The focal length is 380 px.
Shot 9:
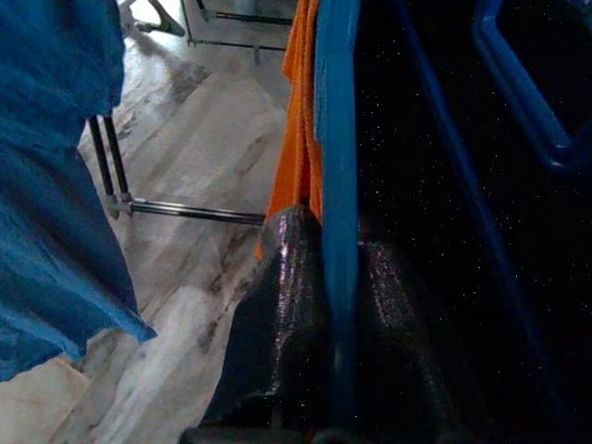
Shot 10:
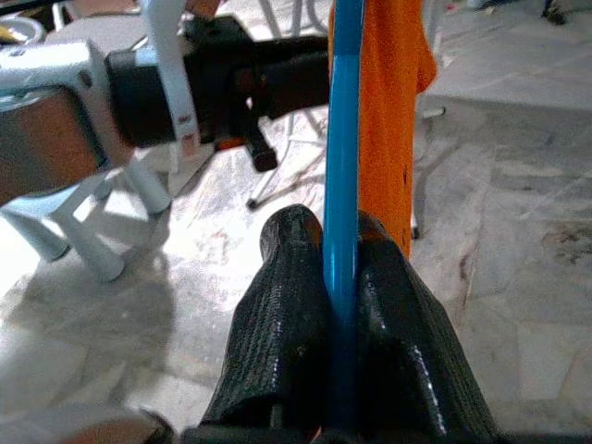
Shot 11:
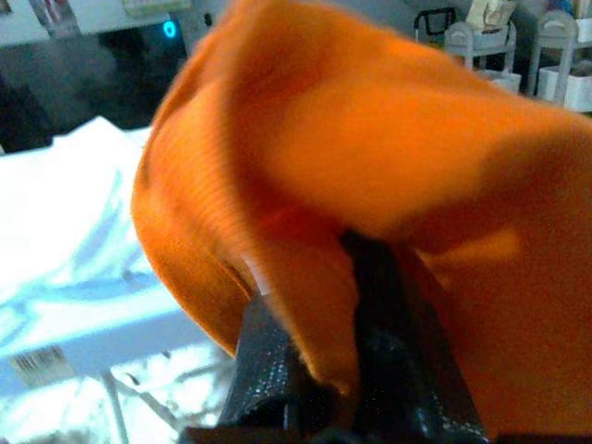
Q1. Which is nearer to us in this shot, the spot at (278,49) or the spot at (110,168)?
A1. spot at (278,49)

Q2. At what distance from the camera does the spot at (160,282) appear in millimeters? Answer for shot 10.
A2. 1023

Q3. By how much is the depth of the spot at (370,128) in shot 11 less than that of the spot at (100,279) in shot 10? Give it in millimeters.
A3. 967

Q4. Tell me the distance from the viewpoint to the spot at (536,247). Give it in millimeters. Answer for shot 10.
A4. 966

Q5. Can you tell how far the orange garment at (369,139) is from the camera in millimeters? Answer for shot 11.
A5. 65

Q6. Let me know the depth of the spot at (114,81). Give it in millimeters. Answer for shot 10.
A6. 170

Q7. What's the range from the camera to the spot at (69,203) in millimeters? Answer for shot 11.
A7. 307

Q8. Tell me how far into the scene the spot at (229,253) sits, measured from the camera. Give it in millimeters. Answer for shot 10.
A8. 1057

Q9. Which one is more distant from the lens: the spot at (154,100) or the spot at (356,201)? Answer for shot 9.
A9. spot at (154,100)

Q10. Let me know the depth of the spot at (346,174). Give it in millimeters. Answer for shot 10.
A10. 77

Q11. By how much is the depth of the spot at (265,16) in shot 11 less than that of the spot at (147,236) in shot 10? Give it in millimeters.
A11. 1067

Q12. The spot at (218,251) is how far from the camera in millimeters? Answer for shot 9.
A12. 878

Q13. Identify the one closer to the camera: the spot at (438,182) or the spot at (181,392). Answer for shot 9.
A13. spot at (438,182)

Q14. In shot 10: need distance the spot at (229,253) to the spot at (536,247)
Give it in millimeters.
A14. 810

